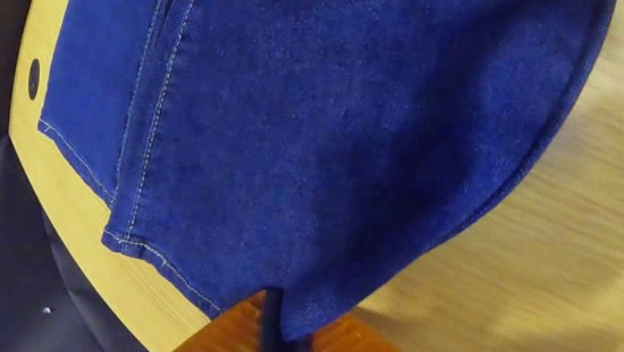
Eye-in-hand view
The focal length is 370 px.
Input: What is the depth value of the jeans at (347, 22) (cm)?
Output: 10.9 centimetres.
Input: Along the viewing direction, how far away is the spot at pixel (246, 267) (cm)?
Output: 14.4 centimetres.
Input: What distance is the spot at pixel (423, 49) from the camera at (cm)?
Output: 9.6 centimetres.
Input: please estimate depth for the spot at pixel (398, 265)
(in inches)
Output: 4.3 inches.
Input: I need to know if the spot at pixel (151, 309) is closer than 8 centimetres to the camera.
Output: No.
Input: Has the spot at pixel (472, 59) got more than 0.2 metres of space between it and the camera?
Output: No.
